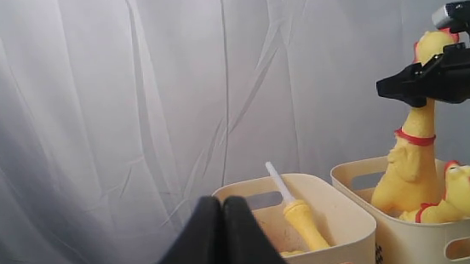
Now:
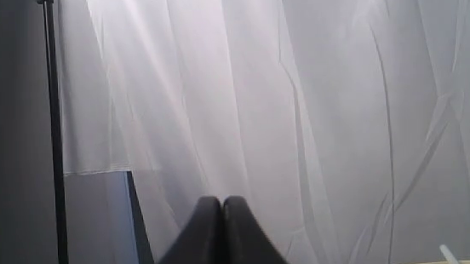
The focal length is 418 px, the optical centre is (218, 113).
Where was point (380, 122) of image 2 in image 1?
[217, 47]
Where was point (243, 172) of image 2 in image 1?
[75, 102]
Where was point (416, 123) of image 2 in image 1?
[250, 49]
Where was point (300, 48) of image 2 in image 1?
out of view
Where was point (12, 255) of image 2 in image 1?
out of view
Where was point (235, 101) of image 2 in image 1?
[61, 21]
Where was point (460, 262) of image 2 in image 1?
[281, 176]
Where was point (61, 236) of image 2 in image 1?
out of view
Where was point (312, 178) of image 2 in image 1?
[150, 106]
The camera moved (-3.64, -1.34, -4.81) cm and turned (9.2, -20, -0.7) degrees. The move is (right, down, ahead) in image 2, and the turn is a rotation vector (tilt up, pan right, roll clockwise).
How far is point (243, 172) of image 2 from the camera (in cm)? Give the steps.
Match in image 1: (75, 102)
Lens distortion: small
With the camera's turn undone = (75, 102) rotated by (-9.2, 20, 0.7) degrees = (226, 168)
Disparity in x = 226 - 243 = -17 px
Pixels from centre = 226 - 218 = 8 px
Depth = (focal length * move right - pixels from centre * move ahead) / disparity = (418 * (-3.64) - 8 * (-4.81)) / (-17) = (-1521.52 - (-38.48)) / (-17) = -1483.04 / (-17) = 87.2 cm
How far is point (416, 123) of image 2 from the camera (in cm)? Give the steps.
Match in image 1: (250, 49)
Lens distortion: small
With the camera's turn undone = (250, 49) rotated by (-9.2, 20, 0.7) degrees = (407, 116)
Disparity in x = 407 - 416 = -9 px, too small to triangulate
Depth ~ 81.6 cm
